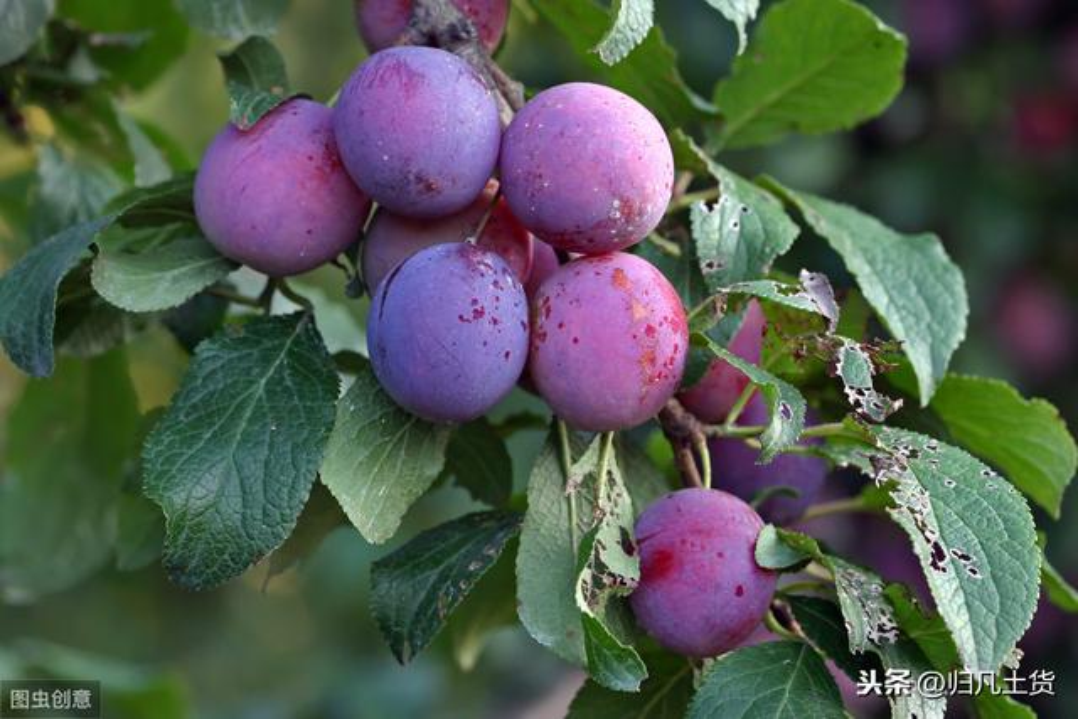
Operator: From this vantage point, how far off is the green leaf at (241, 445) (centimeters)? Tell me briefly.
Robot: 51.0 centimeters.
Operator: From this vantage point, how far off is the purple plum at (607, 340) (centimeters)? Tell me briefly.
Robot: 49.8 centimeters.
Operator: Depth comparison between the spot at (103, 386) and the insect-chewed leaf at (965, 543): which is farther? Tell me briefly.
Robot: the spot at (103, 386)
Operator: How far does the camera sit from the spot at (357, 100) (centimeters)? Tell me briefly.
Robot: Depth: 50.8 centimeters.
Operator: Tell me how far into the scene the spot at (374, 401) sits, measured from the camera. Use centimeters. Tell me briefly.
Robot: It's about 51.9 centimeters away.
Operator: Compute the depth of the spot at (501, 330) in camera coordinates. Use centimeters. Tell me briefly.
Robot: Roughly 49.8 centimeters.
